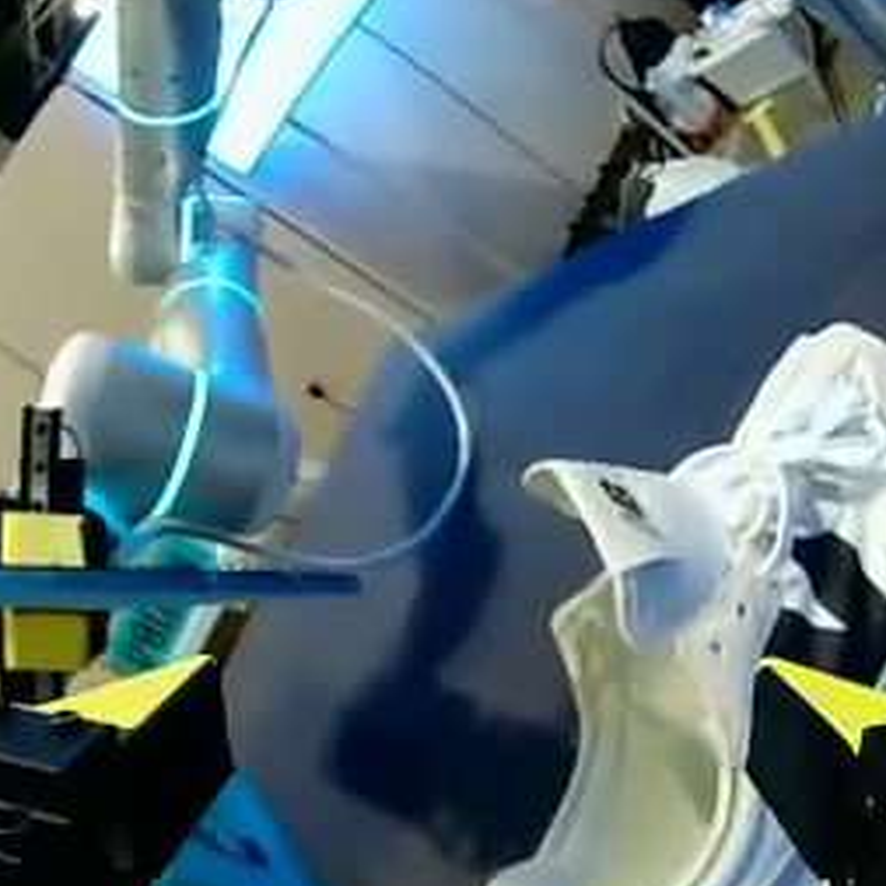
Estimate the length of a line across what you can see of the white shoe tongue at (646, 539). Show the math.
Physical size ≈ 5.5 cm
Endpoints: (594, 462), (696, 612)
Apparent size = √((696 − 594)² + (612 − 462)²) = 181 px
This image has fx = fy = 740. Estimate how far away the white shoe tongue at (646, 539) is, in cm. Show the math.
Depth = focal length × physical size ÷ apparent size = 740 × 5.5 ÷ 181 = 22.5 cm
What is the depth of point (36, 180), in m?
1.914
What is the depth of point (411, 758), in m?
0.492
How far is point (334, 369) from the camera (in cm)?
230.7
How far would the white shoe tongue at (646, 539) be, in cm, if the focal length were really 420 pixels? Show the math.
Depth = focal length × physical size ÷ apparent size = 420 × 5.5 ÷ 181 = 12.8 cm
